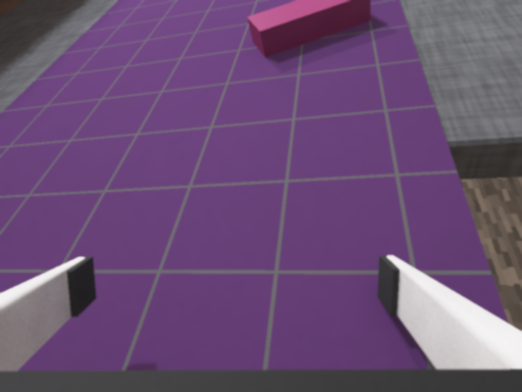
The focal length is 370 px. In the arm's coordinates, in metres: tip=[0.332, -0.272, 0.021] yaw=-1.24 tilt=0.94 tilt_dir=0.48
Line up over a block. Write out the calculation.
Block: pixel (305, 22)
Going straight down, the gripper lands at: (247, 299)
Offset right in the image ≈ 0.046 m
Offset up in the image ≈ 0.225 m
Image right, in the arm's axes = (cos(yaw), sin(yaw)) = (cos(-1.24), sin(-1.24)) = (0.325, -0.946)
Image up, in the arm's axes = (-sin(yaw), cos(yaw)) = (0.946, 0.325)
Move = offset right * image right + offset up * image up = 0.046 * (0.325, -0.946) + 0.225 * (0.946, 0.325) = (0.228, 0.030) m
Goal = tip + move = (0.332, -0.272) + (0.228, 0.030) = (0.560, -0.242) m
Distance to move = sqrt(0.228^2 + 0.030^2) = 0.230 m
Lined up before the move (within 0.02 m)? 0.230 >= 0.02, so no
